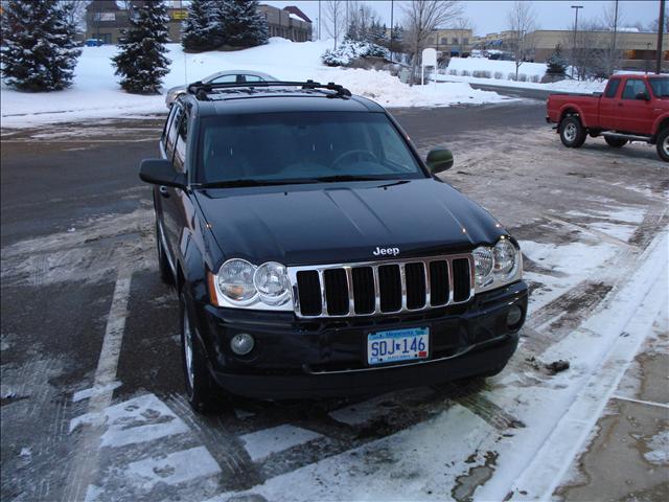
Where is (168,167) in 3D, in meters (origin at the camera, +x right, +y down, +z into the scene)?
(-1.15, -0.58, 4.75)

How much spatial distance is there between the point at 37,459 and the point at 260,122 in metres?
2.67

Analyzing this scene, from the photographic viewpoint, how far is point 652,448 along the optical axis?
11.8ft

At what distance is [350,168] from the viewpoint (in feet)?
16.0

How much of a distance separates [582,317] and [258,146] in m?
2.88

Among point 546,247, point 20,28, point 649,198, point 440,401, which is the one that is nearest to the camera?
point 440,401

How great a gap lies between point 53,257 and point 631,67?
104ft

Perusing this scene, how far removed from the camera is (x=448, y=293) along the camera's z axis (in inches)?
141

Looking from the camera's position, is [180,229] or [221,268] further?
[180,229]

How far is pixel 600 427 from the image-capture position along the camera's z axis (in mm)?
3795

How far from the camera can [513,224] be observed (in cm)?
861

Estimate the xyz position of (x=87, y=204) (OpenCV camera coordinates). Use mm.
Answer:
(-3692, -695, 10250)

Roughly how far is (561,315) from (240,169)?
281 centimetres

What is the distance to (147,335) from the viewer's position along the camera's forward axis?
17.8 ft

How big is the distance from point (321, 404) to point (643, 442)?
5.91 ft

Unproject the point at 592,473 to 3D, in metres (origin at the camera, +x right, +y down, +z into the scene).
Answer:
(1.27, 1.09, 3.38)

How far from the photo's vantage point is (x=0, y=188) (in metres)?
11.3

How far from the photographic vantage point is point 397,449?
12.0 feet

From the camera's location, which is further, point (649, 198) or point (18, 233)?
point (649, 198)

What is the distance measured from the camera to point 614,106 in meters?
15.3

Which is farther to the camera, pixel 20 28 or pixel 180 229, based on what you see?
pixel 20 28

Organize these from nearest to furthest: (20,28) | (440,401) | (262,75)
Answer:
1. (440,401)
2. (262,75)
3. (20,28)

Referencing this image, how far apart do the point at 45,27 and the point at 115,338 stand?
1104 inches
